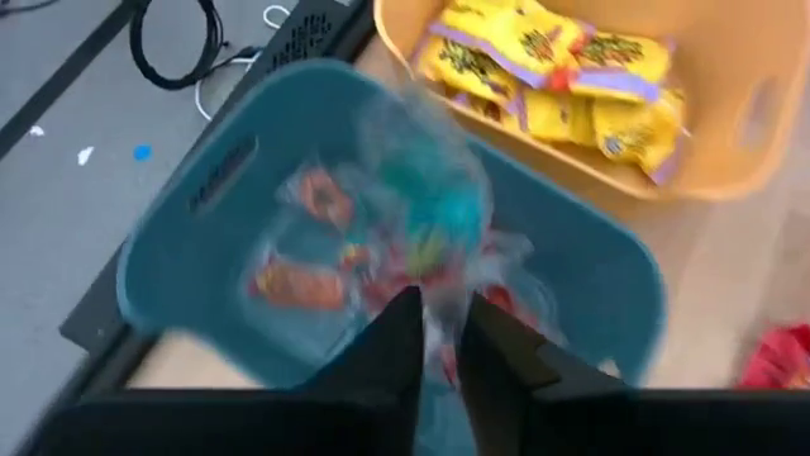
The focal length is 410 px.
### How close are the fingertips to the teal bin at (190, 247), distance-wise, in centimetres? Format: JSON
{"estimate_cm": 13.9}

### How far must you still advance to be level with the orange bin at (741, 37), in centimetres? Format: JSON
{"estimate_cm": 15.9}

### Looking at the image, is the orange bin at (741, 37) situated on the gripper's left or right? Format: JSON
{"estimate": "right"}

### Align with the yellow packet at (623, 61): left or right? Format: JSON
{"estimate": "right"}

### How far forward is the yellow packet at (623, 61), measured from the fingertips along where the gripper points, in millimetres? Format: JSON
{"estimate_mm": 168}

